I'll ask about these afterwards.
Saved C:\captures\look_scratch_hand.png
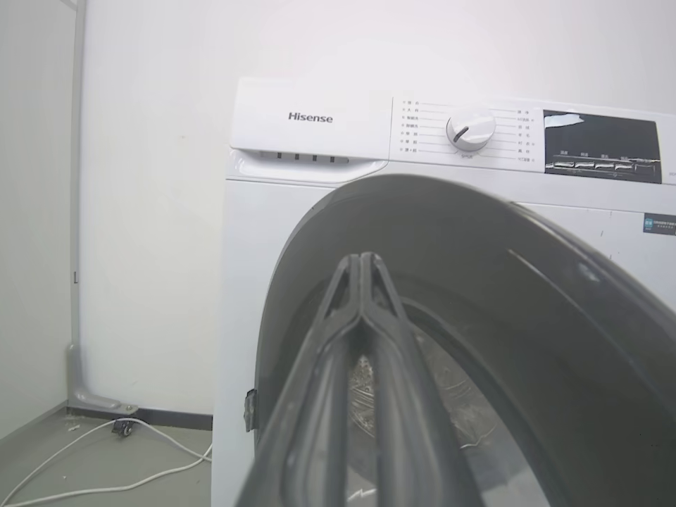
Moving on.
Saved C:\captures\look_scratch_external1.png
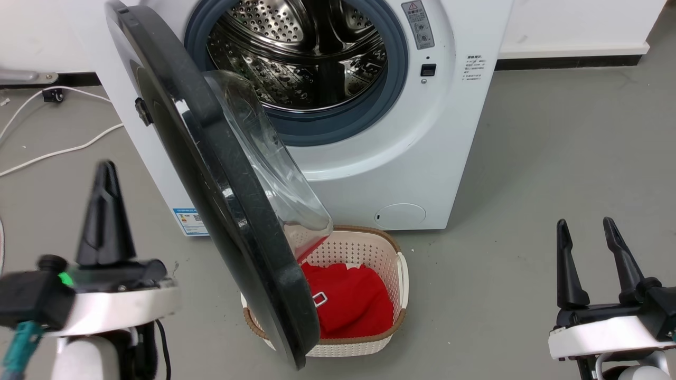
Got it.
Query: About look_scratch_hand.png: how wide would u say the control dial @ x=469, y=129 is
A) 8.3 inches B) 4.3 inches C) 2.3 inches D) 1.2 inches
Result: C
